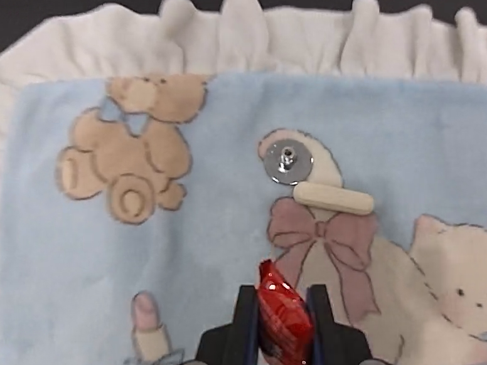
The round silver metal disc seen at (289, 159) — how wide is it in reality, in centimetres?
3.9 centimetres
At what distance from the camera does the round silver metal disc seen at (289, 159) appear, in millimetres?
303 millimetres
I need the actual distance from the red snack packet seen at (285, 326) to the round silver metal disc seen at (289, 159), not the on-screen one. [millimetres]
215 millimetres
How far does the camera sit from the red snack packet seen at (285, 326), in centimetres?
9.8 centimetres
